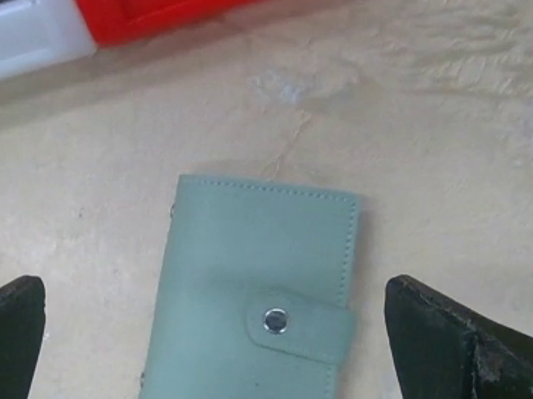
L/R of the wallet w.r.t. gripper: right
